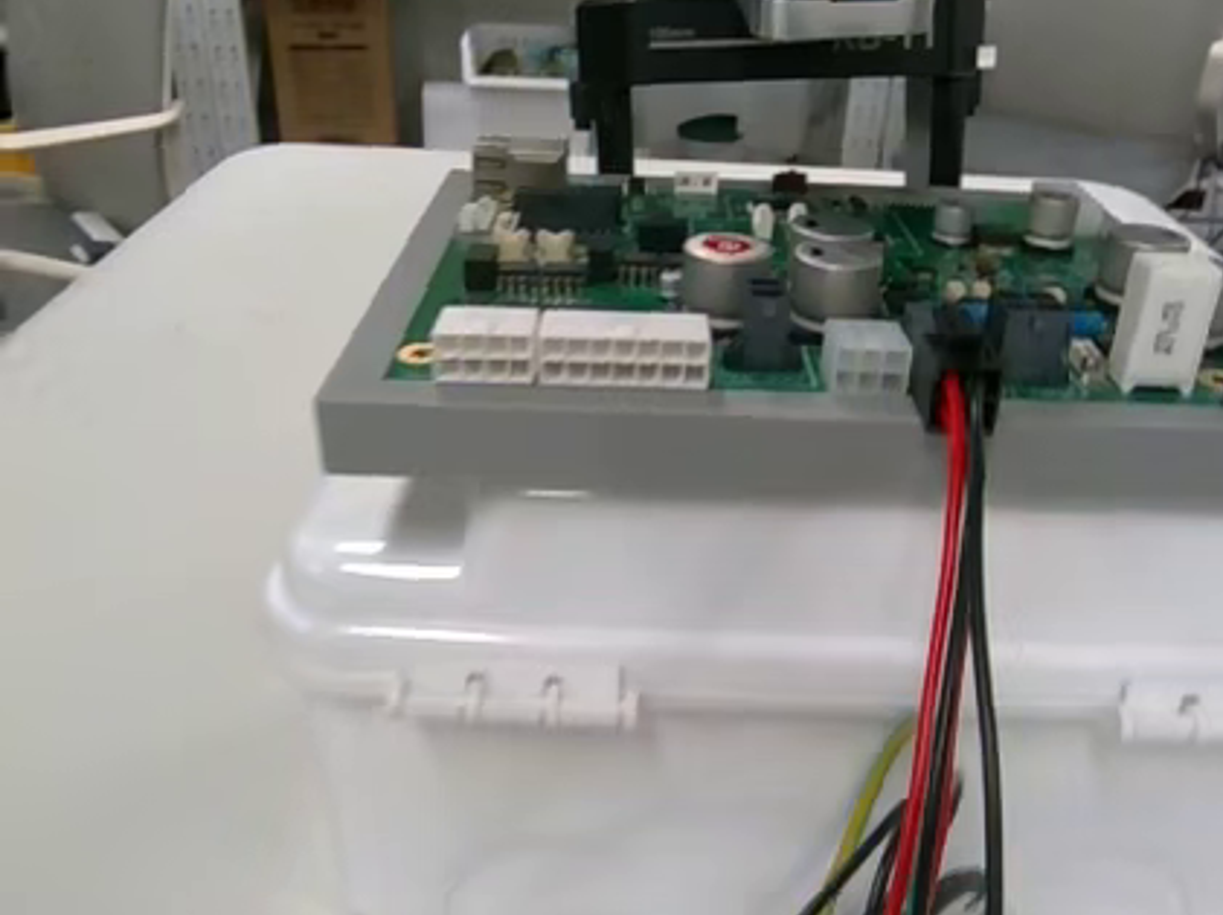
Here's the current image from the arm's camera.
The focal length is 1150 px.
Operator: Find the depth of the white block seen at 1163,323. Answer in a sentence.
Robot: Measured from the camera, the white block seen at 1163,323 is 8.1 inches away.
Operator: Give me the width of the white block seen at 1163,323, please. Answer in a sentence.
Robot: Width-wise, the white block seen at 1163,323 comes in at 0.6 inches.
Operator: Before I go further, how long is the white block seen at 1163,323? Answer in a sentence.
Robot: The longest side of the white block seen at 1163,323 is approximately 1.0 inches.
